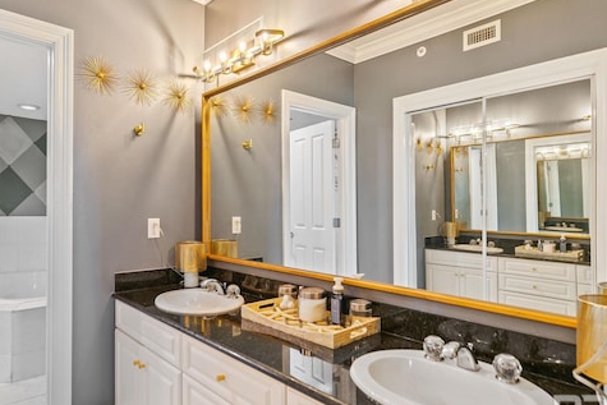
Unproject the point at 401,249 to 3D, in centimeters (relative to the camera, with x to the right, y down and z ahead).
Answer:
(37, 18, 155)

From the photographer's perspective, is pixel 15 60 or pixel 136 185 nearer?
pixel 136 185

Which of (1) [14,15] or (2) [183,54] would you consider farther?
(2) [183,54]

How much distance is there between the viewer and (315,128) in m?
1.84

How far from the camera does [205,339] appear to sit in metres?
1.42

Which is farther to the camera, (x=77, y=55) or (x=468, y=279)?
(x=77, y=55)

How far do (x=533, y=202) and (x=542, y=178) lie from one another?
8 cm

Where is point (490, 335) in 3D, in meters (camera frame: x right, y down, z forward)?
(0.58, 0.42, 1.29)

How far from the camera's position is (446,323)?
4.55ft

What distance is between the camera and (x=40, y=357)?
2860 millimetres

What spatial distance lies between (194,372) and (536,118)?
1.46 meters

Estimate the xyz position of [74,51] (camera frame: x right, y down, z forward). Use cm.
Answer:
(-121, -80, 200)

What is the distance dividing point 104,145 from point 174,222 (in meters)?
0.61

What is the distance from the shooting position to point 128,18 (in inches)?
86.8

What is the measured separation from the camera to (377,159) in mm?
1622

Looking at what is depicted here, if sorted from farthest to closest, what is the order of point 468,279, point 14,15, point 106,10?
point 106,10
point 14,15
point 468,279

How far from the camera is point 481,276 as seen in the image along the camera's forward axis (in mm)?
1350

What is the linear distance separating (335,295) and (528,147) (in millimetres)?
811

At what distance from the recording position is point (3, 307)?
9.11ft

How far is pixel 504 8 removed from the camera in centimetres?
131

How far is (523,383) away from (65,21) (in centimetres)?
247

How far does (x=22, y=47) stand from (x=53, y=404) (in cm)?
231

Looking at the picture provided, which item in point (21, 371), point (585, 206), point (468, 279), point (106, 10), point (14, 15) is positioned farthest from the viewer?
point (21, 371)
